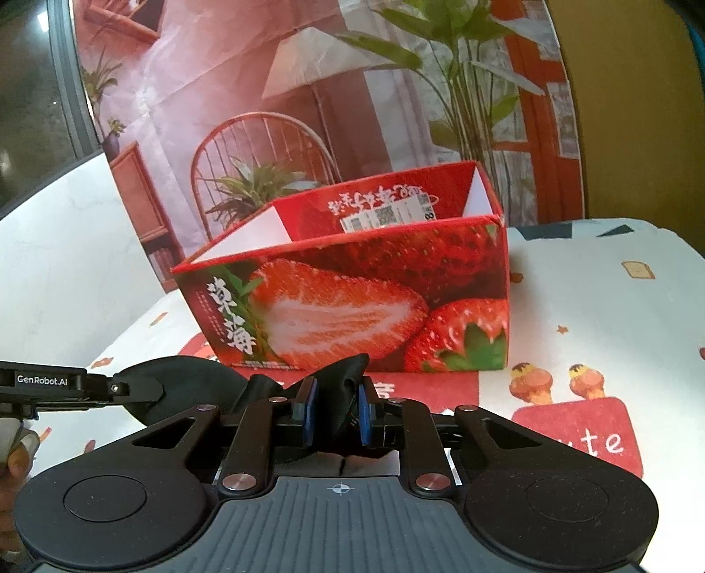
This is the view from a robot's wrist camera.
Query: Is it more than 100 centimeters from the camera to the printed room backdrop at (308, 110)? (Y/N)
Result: N
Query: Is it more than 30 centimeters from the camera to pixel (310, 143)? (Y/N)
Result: Y
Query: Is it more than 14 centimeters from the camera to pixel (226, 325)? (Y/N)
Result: Y
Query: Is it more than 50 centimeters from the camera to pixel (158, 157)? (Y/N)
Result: Y
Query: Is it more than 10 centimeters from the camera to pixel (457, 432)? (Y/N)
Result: N
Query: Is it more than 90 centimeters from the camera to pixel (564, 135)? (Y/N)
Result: N
